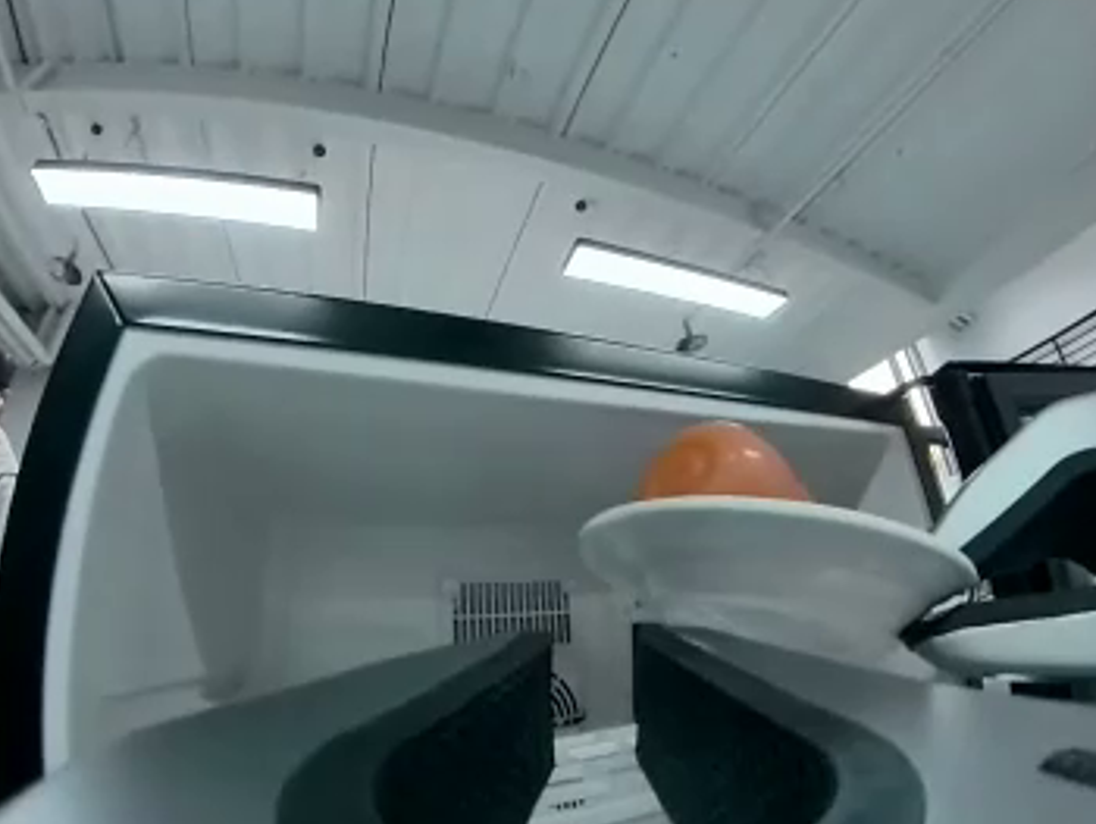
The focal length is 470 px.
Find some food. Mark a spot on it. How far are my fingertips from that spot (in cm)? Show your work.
Where the fingertips would meet: pixel (620, 623), depth ≈ 11.0 cm
Food: pixel (712, 458), depth ≈ 12.4 cm
Ahead = object depth - fingertip depth = 12.4 - 11.0 = 1.4 cm
Right of the fingertips ≈ 2.5 cm
Down from the fingertips ≈ -3.9 cm
Straight-line distance = √(ahead² + right² + down²) = √(1.4² + 2.5² + (-3.9)²) = 4.8 cm
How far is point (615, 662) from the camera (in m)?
0.336
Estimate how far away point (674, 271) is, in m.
2.021
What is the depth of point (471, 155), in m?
1.586
